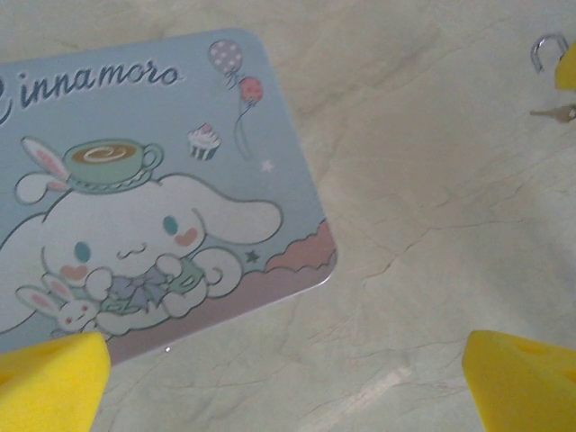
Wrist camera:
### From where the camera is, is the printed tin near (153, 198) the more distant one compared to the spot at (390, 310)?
No.

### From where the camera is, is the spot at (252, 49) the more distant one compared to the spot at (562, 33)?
No.

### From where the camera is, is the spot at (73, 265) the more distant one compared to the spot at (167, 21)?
No.

